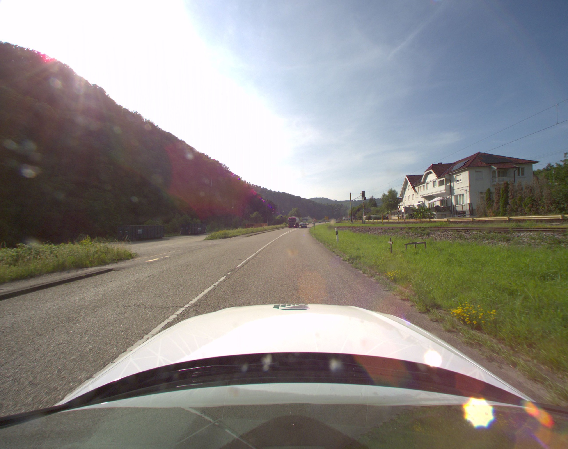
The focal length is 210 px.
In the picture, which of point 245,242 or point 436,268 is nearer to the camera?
point 436,268

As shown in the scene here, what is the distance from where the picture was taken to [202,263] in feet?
28.5

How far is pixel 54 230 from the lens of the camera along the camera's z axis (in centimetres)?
6162

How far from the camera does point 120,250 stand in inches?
398

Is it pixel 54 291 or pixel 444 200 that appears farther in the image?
pixel 444 200

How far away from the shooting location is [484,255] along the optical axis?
6231mm

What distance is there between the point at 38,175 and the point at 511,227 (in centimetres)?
11016

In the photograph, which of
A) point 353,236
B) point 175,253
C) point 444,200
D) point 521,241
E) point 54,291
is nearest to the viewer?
point 54,291

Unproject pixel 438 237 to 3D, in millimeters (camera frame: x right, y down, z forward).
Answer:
(7795, 720, 11026)

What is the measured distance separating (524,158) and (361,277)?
163 ft

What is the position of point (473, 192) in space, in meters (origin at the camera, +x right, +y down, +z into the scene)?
(31.49, -5.21, 36.10)

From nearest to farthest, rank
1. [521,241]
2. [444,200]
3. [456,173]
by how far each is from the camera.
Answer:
[521,241], [456,173], [444,200]

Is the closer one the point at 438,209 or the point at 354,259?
the point at 354,259

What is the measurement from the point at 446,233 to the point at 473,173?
35228mm

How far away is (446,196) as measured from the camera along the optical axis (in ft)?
140

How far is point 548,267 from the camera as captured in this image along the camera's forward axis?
14.2 ft

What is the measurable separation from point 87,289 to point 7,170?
89.1 metres

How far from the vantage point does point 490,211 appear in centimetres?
2576

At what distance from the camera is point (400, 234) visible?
1422cm

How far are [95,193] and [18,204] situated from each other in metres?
18.1

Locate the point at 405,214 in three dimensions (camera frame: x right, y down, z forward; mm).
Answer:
(29804, -2157, 53696)

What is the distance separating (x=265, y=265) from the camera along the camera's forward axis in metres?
8.02

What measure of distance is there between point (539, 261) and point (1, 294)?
11.8 meters
